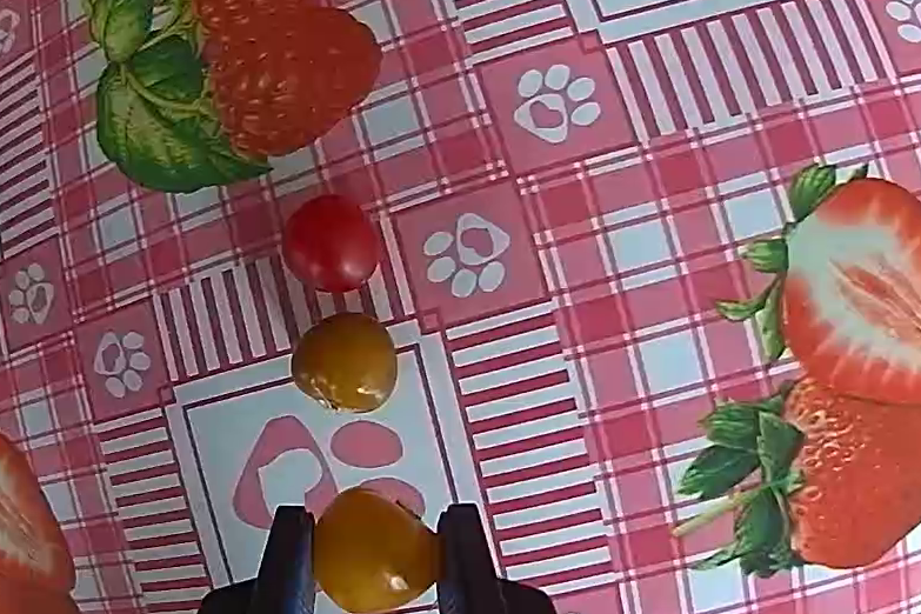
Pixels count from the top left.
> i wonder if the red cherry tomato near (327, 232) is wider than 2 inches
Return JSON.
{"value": false}
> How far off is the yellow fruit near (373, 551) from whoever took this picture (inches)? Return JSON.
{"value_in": 4.5}
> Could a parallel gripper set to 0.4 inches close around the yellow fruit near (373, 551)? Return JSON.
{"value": false}
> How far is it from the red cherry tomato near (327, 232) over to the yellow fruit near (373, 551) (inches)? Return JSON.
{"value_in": 2.8}
